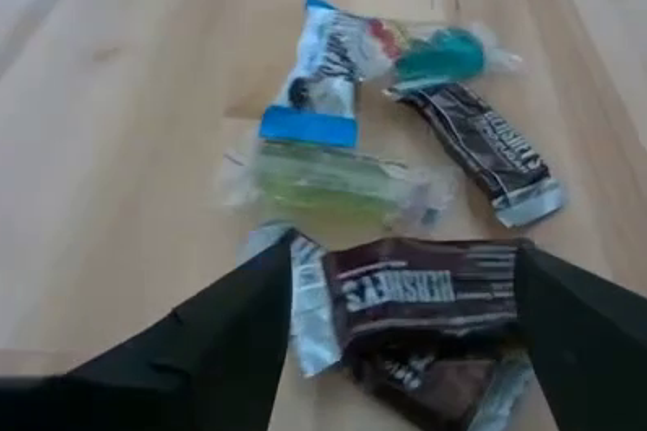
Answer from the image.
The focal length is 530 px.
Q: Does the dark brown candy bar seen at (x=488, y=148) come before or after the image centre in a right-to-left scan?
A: before
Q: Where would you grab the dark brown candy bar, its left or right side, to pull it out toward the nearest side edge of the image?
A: right
